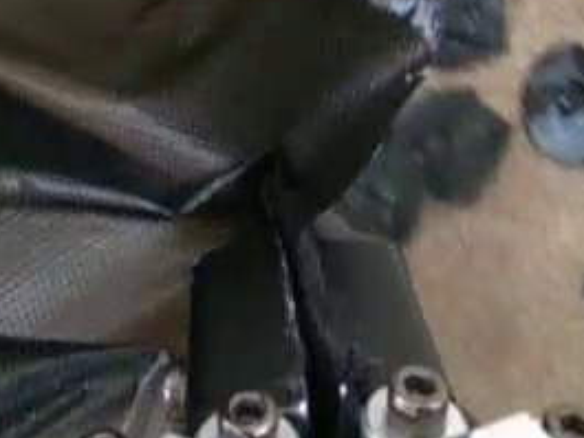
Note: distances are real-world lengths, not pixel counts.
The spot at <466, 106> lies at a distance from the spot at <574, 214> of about 9.0 cm.
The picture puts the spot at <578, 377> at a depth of 41.4 cm.
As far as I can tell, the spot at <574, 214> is 44.9 cm from the camera.
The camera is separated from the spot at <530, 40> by 49.8 cm.
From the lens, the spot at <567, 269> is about 43.9 cm away.
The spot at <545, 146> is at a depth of 47.0 cm.
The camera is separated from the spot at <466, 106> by 49.8 cm.
